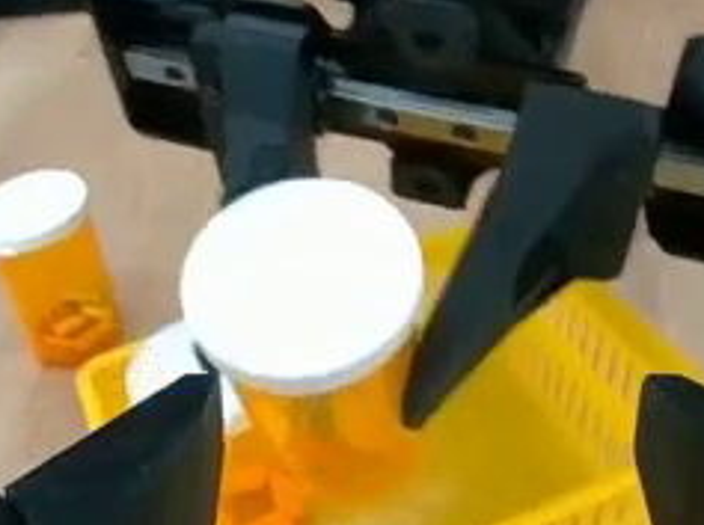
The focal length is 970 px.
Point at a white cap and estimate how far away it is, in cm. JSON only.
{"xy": [298, 289], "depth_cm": 16.8}
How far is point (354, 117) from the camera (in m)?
0.246
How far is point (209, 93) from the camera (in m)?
0.230
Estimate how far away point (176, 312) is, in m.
0.392
